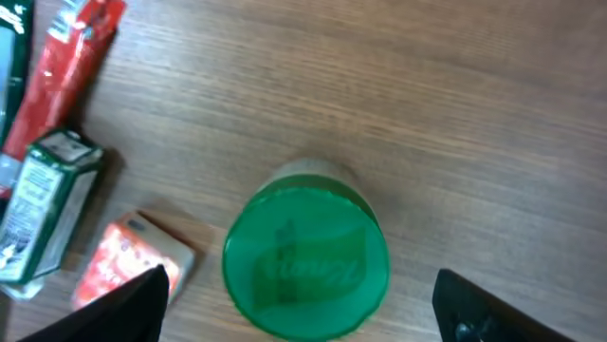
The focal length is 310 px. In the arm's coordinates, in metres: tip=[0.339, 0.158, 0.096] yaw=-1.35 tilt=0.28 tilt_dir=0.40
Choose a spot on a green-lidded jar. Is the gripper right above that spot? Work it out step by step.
Green-lidded jar: at (305, 261)
Spot straight below the gripper: (302, 258)
Offset right in the picture ≈ 0.002 m
Offset up in the picture ≈ -0.001 m
Picture right, in the arm's axes = (cos(yaw), sin(yaw)) = (cos(-1.35), sin(-1.35)) = (0.219, -0.976)
Picture up, in the arm's axes = (-sin(yaw), cos(yaw)) = (0.976, 0.219)
Move = offset right * picture right + offset up * picture up = 0.002 * (0.219, -0.976) + (-0.001) * (0.976, 0.219) = (-0.001, -0.002) m
Target = tip + move = (0.339, 0.158) + (-0.001, -0.002) = (0.338, 0.156) m
Distance to move = sqrt((-0.001)^2 + (-0.002)^2) = 0.002 m
Lined up (within 0.02 m)? 0.002 < 0.02, so yes
